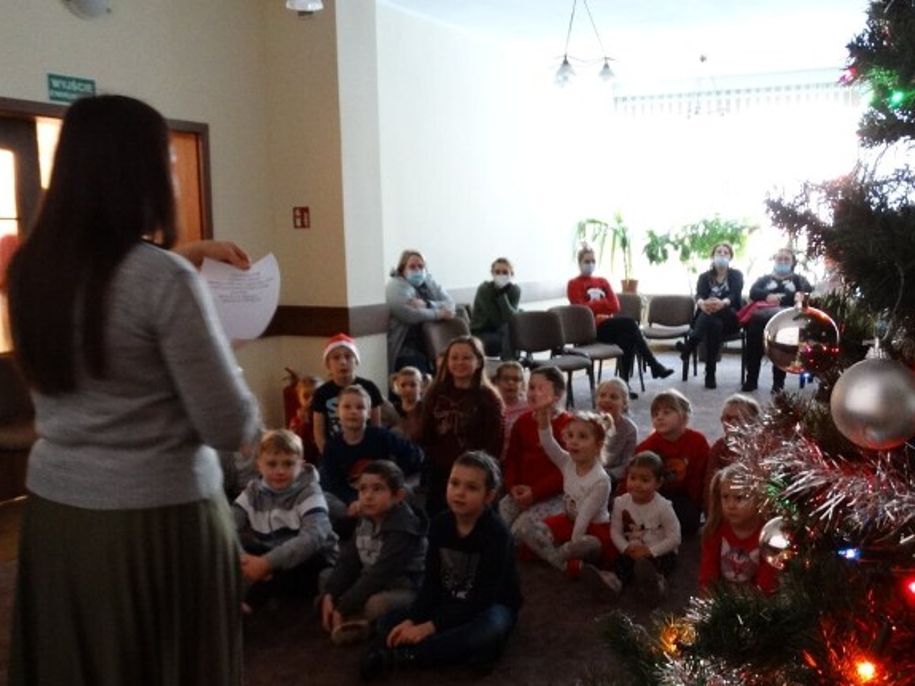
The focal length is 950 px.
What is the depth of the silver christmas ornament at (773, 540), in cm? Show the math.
Opposite edges: (773, 517), (779, 569)
Actual size ~ 7.9 cm
Size in pixels = sqrt((779 - 773)**2 + (569 - 517)**2) = 52 px
Distance from the camera = focal length * actual size / size in pixels = 950 * 7.9 / 52 = 144.3 cm
